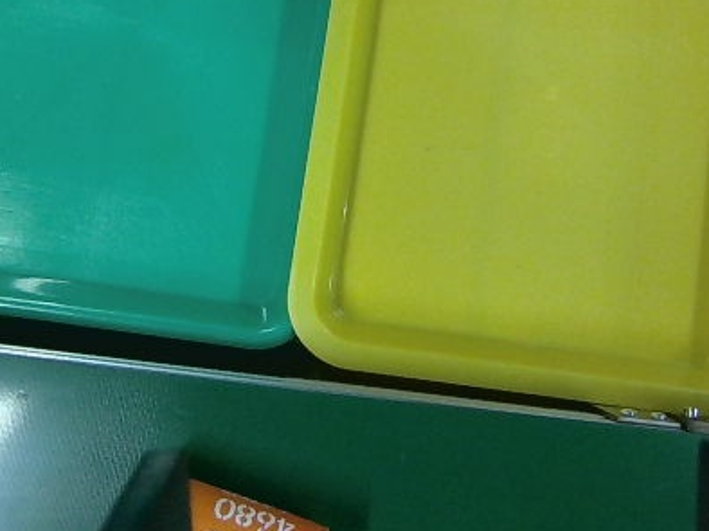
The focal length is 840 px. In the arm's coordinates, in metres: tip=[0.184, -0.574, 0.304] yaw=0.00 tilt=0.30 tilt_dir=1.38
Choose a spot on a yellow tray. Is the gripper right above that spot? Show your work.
Yellow tray: pixel (549, 188)
Where the gripper would land: (374, 370)
Offset right in the image ≈ 0.102 m
Offset up in the image ≈ 0.095 m
Image right, in the arm's axes = (cos(yaw), sin(yaw)) = (cos(0.00), sin(0.00)) = (1.000, 0.000)
Image up, in the arm's axes = (-sin(yaw), cos(yaw)) = (0.000, 1.000)
Move = offset right × image right + offset up × image up = 0.102 × (1.000, 0.000) + 0.095 × (0.000, 1.000) = (0.102, 0.095) m
Target = tip + move = (0.184, -0.574) + (0.102, 0.095) = (0.286, -0.479) m
Length of the move = √(0.102² + 0.095²) = 0.139 m
Lined up (within 0.02 m)? 0.139 ≥ 0.02, so no
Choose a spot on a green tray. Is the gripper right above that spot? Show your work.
Green tray: pixel (87, 112)
Where the gripper would land: (374, 370)
Offset right in the image ≈ -0.155 m
Offset up in the image ≈ 0.142 m
Image right, in the arm's axes = (cos(yaw), sin(yaw)) = (cos(0.00), sin(0.00)) = (1.000, 0.000)
Image up, in the arm's axes = (-sin(yaw), cos(yaw)) = (0.000, 1.000)
Move = offset right × image right + offset up × image up = -0.155 × (1.000, 0.000) + 0.142 × (0.000, 1.000) = (-0.155, 0.142) m
Target = tip + move = (0.184, -0.574) + (-0.155, 0.142) = (0.029, -0.432) m
Length of the move = √((-0.155)² + 0.142²) = 0.210 m
Lined up (within 0.02 m)? 0.210 ≥ 0.02, so no
